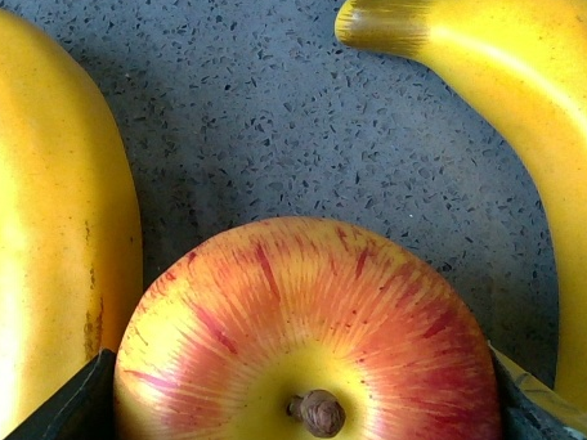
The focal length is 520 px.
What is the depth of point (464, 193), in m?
0.155
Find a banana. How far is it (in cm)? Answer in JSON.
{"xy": [555, 64], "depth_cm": 12.8}
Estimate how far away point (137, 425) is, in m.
0.080
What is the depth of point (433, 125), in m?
0.160
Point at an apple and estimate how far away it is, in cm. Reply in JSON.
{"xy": [307, 412], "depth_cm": 7.7}
